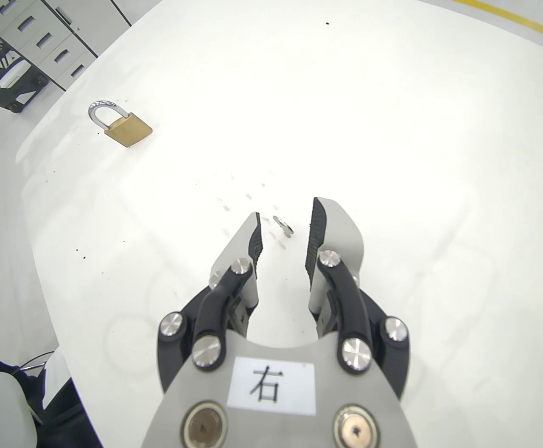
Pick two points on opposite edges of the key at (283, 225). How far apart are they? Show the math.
Physical span ≈ 2.0 cm
Endpoints: (276, 216), (291, 235)
Span in pixels = √((291 − 276)² + (235 − 216)²) = 24 px
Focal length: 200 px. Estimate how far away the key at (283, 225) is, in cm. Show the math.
Depth = focal length × physical span / span in pixels = 200 × 2.0 / 24 = 16.7 cm
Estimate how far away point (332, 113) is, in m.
0.19
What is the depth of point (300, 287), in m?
0.15
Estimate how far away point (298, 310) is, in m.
0.15
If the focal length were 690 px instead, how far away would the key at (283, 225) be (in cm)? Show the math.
Depth = focal length × physical span / span in pixels = 690 × 2.0 / 24 = 57.5 cm
